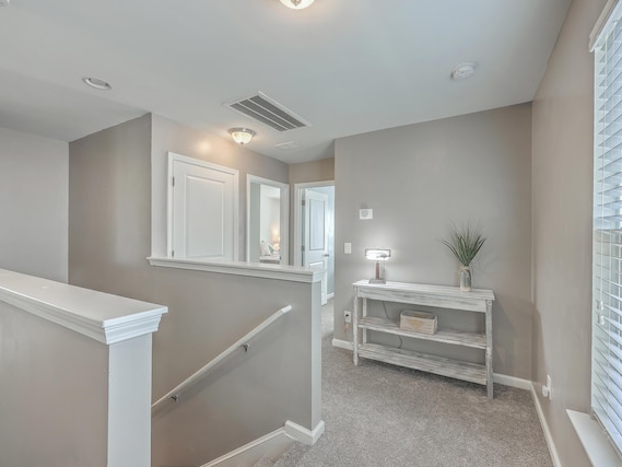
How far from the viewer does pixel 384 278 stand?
3091 mm

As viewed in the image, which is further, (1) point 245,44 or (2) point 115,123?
(2) point 115,123

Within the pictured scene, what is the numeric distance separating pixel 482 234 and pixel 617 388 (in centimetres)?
183

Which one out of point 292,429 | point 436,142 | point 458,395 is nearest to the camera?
point 292,429

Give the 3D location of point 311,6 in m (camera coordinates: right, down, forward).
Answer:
(0.00, -1.14, 1.42)

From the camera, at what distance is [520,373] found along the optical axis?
250 centimetres

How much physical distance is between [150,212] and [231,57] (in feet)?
5.54

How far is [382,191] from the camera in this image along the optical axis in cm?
314

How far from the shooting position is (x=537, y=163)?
2.24 metres

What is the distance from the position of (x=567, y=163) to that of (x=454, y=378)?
2.04 meters

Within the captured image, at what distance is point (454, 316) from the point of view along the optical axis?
8.93 ft

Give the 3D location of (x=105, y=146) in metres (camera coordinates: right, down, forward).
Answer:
(-2.34, -1.00, 3.22)

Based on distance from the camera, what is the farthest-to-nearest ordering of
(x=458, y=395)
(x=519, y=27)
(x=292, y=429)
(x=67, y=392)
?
(x=458, y=395) > (x=292, y=429) > (x=519, y=27) > (x=67, y=392)

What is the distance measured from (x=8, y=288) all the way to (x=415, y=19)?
2.40 m

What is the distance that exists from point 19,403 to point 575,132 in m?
2.91

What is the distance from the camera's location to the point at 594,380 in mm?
1138

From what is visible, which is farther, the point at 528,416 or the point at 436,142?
the point at 436,142

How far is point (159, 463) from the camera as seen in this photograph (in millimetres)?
2897

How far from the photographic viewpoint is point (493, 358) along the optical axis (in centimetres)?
261

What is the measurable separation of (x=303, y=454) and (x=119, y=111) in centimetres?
328

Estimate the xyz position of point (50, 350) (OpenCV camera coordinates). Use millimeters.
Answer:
(-1010, 454, 1096)

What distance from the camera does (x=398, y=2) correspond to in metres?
1.41

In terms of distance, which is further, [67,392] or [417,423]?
[417,423]
